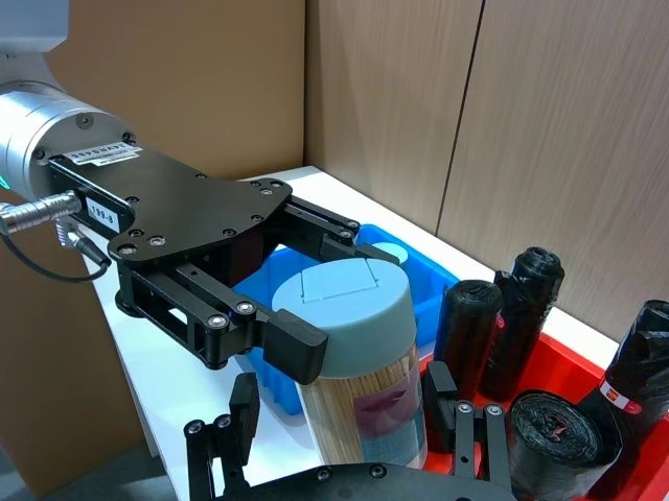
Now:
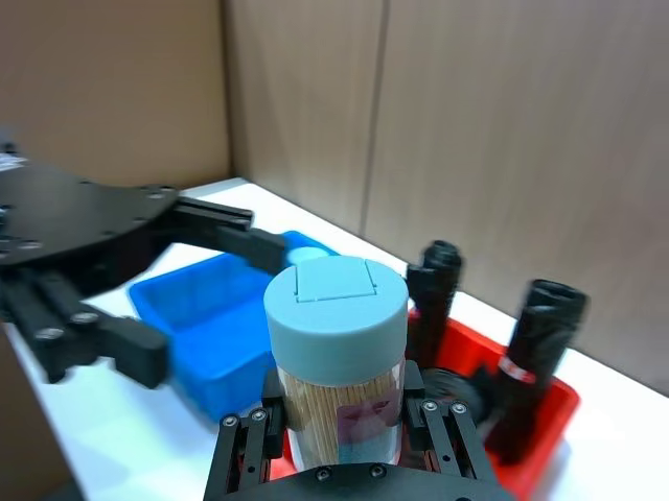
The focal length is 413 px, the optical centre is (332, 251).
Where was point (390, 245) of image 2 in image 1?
[468, 246]
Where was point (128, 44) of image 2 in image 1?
[217, 33]
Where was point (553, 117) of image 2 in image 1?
out of view
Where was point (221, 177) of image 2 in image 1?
[294, 165]
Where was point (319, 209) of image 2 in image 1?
[393, 203]
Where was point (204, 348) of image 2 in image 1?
hidden
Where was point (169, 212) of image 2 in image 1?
[278, 211]
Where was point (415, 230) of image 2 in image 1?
[498, 231]
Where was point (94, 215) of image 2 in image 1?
[210, 208]
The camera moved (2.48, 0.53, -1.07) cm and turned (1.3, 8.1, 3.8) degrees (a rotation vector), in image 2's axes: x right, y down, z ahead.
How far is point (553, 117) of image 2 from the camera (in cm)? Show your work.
Same point in image 1: out of view, so can't triangulate
Estimated depth ≈ 45.0 cm
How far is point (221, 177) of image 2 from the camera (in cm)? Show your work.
Same point in image 1: (294, 165)
Lens distortion: small
Corrected for the turn = (294, 165) rotated by (-1.3, -8.1, -3.8) degrees = (229, 177)
Shift in x = 229 - 221 = 8 px, too small to triangulate
Estimated depth ≈ 93.7 cm
